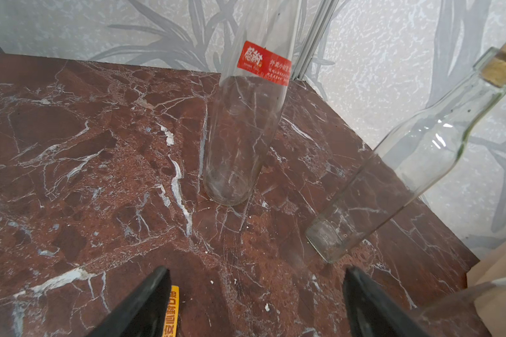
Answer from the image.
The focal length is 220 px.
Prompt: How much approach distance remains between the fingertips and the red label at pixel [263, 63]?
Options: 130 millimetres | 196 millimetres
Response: 130 millimetres

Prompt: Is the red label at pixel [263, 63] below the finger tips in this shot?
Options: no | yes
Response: no

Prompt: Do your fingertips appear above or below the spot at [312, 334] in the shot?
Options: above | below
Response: above

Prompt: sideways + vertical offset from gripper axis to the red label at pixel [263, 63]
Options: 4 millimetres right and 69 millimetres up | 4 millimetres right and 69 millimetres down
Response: 4 millimetres right and 69 millimetres up

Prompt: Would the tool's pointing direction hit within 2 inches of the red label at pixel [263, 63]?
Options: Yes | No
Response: No

